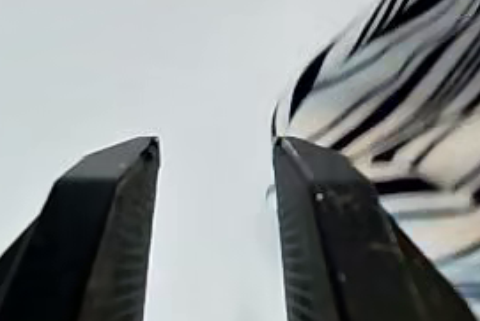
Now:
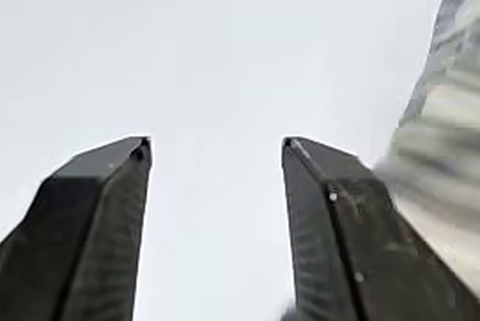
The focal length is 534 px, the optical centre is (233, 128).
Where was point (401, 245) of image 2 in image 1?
on the gripper
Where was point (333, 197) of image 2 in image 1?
on the gripper
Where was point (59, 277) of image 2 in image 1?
on the gripper
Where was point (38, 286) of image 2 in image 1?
on the gripper
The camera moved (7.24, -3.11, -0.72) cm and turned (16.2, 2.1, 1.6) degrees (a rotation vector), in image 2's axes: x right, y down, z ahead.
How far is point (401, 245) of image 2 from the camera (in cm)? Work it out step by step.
Match in image 1: it moves with the camera, so can't triangulate
Depth ≈ 6.5 cm
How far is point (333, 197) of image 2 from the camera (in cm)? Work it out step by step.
Match in image 1: it moves with the camera, so can't triangulate
Depth ≈ 7.1 cm
